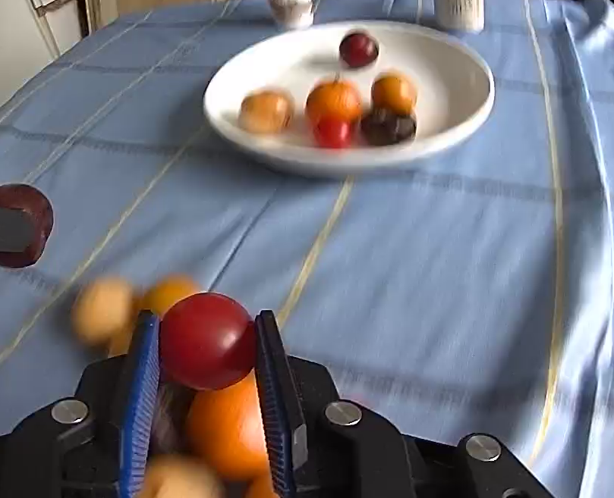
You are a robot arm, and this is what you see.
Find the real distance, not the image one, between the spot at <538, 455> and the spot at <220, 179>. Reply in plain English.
From the spot at <538, 455> to the spot at <220, 179> it is 29.4 cm.
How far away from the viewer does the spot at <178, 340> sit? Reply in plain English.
Looking through the camera, the spot at <178, 340> is about 11.9 cm away.
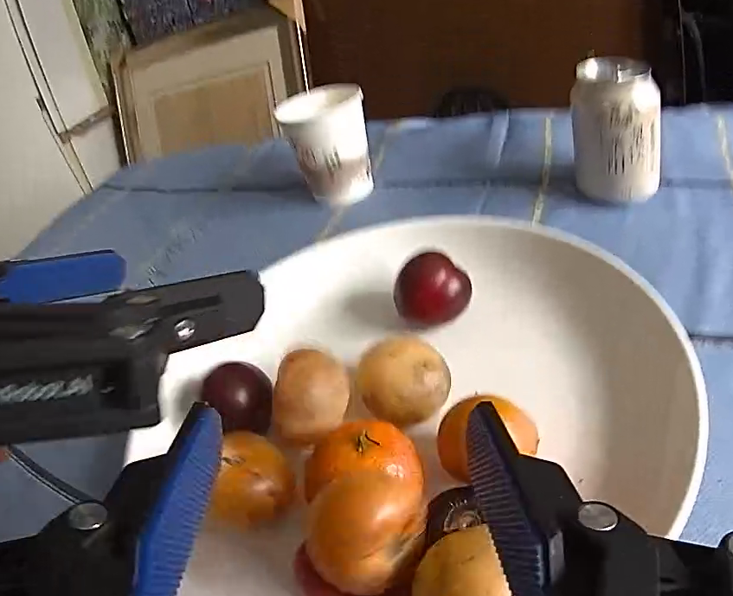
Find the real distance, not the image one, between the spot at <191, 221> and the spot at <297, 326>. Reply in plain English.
From the spot at <191, 221> to the spot at <297, 326> it is 23.8 cm.
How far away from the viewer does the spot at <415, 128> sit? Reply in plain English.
Looking through the camera, the spot at <415, 128> is about 51.3 cm away.
